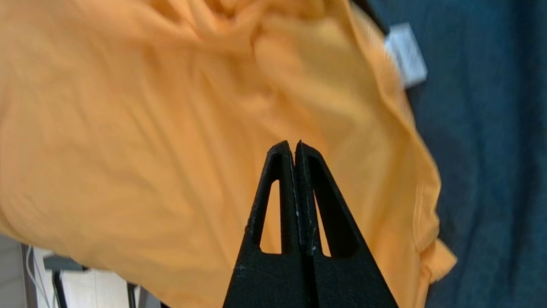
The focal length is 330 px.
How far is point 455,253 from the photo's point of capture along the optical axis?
18.9 cm

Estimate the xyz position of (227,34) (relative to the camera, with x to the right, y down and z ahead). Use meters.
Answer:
(-0.026, -0.068, 0.192)

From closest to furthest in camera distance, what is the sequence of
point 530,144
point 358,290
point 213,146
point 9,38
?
point 358,290 < point 530,144 < point 213,146 < point 9,38

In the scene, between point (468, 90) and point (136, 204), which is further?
point (136, 204)

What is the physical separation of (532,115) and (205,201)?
193 mm

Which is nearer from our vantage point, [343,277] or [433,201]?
[343,277]

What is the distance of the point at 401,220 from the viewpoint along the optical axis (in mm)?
188

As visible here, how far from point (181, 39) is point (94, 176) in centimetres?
15.3

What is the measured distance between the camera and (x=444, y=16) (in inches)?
6.61

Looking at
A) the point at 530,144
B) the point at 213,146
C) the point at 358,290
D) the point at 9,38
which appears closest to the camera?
the point at 358,290

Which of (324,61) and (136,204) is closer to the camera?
(324,61)

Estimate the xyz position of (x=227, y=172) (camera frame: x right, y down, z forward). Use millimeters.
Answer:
(-31, 12, 226)

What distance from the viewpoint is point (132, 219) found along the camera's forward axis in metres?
0.280

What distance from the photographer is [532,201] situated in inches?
6.24

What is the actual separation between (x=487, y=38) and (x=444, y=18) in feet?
0.074

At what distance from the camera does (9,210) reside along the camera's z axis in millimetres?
352

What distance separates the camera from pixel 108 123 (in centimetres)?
26.8

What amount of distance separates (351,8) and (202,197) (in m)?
0.153

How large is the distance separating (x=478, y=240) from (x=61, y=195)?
1.114ft

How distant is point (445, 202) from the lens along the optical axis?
184mm

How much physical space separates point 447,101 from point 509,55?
33 mm

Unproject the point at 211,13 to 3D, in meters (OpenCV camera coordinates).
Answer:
(-0.037, -0.085, 0.201)

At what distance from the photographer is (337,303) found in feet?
0.234
